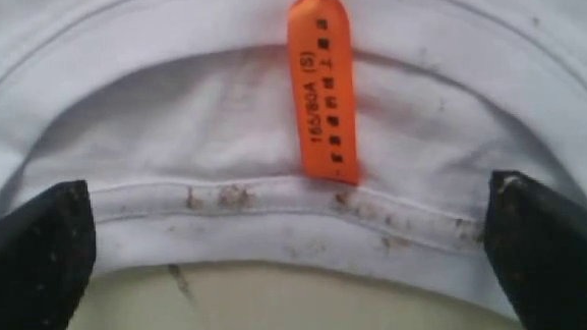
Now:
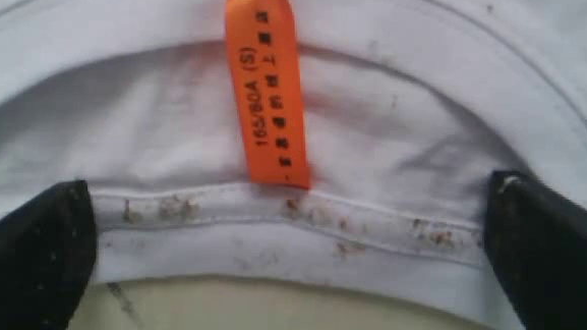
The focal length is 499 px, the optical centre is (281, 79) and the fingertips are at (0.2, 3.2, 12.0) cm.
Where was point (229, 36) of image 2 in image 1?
[291, 41]
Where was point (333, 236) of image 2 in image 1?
[378, 231]
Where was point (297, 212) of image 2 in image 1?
[346, 206]
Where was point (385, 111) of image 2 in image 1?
[432, 114]
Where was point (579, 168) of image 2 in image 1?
out of view
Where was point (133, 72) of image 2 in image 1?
[202, 72]
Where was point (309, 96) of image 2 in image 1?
[361, 98]
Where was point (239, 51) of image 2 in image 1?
[299, 55]
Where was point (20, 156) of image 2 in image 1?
[98, 144]
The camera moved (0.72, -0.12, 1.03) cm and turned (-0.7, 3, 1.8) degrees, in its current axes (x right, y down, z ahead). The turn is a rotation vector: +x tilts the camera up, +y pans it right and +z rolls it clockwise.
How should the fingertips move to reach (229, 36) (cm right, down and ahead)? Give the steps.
In image 1: (291, 41)
Lens distortion: small
Corrected for the turn = (291, 41) rotated by (0.7, -3, -1.8) degrees = (264, 35)
Shift in x = 264 - 229 = 35 px
Pixels from centre = 264 - 281 = -17 px
Depth = (focal length * move right - pixels from centre * move ahead) / shift = (499 * 0.72 - (-17) * 1.03) / 35 = (359.28 - (-17.51)) / 35 = 376.79 / 35 = 10.8 cm
Right of the camera = (x - centre x) * depth / focal length = (229 - 281) * 10.8 / 499 = -1.1 cm
Down from the camera = (y - centre y) * depth / focal length = (36 - 79) * 10.8 / 499 = -0.9 cm
From the fingertips = (right, down, depth) - fingertips = (-1.1, -0.9, 10.8) - (0.2, 3.2, 12.0) = (-1.3, -4.1, -1.2) cm
Would closing now pinch that exact spot? no
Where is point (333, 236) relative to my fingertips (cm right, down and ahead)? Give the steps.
In image 1: (378, 231)
Lens distortion: small
Corrected for the turn = (378, 231) rotated by (0.7, -3, -1.8) degrees = (355, 220)
Shift in x = 355 - 333 = 22 px
Pixels from centre = 355 - 281 = 74 px
Depth = (focal length * move right - pixels from centre * move ahead) / shift = (499 * 0.72 - 74 * 1.03) / 22 = (359.28 - 76.22) / 22 = 283.06 / 22 = 12.9 cm
Right of the camera = (x - centre x) * depth / focal length = (333 - 281) * 12.9 / 499 = 1.3 cm
Down from the camera = (y - centre y) * depth / focal length = (236 - 79) * 12.9 / 499 = 4.1 cm
From the fingertips = (right, down, depth) - fingertips = (1.3, 4.1, 12.9) - (0.2, 3.2, 12.0) = (1.1, 0.9, 0.9) cm
Would closing now pinch that exact spot? maybe
